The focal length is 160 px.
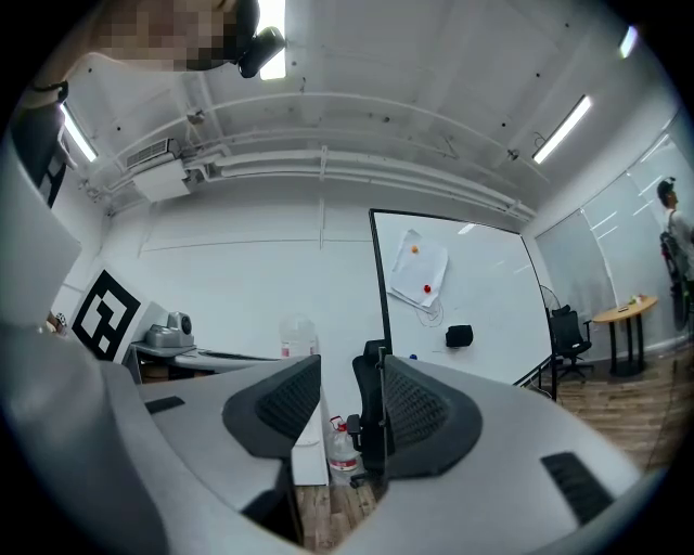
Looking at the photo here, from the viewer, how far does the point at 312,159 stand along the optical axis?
1.478m

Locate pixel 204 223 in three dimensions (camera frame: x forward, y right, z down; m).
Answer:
(1.606, -1.821, -0.657)

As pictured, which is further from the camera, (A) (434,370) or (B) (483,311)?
(B) (483,311)

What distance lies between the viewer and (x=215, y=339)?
117.2 centimetres

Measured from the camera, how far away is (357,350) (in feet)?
4.372

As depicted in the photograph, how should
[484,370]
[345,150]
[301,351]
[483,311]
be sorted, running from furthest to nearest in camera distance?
[345,150] > [301,351] > [483,311] > [484,370]

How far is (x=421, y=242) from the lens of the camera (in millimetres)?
679

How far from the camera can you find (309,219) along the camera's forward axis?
1.796 metres

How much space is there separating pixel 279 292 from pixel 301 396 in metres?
1.488

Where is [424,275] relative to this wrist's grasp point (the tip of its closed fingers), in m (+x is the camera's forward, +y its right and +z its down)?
(0.513, 0.309, -0.053)

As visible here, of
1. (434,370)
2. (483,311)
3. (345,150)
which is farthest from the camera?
(345,150)

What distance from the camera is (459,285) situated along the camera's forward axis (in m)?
0.630

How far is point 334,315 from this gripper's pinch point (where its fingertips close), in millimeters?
1355

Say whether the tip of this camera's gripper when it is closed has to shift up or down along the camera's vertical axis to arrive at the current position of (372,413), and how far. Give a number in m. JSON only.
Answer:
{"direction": "down", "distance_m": 0.978}

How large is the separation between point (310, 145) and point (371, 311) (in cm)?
203.2

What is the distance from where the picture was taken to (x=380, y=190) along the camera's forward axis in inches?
84.76

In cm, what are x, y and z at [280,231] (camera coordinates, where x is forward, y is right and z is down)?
(169.1, -75.9, -49.2)

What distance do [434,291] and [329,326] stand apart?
101.0 cm

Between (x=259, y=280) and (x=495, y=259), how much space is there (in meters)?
1.819

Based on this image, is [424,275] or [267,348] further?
[267,348]

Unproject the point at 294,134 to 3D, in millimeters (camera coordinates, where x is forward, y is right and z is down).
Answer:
(1486, -632, -1631)

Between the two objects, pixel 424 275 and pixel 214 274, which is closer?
pixel 424 275

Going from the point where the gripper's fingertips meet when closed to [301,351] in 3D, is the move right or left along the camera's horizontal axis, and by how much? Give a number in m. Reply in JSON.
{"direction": "left", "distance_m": 0.340}

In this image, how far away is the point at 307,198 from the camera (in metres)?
1.911

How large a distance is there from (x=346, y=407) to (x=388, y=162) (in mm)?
2343

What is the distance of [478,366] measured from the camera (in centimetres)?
51.1

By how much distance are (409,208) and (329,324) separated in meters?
1.835
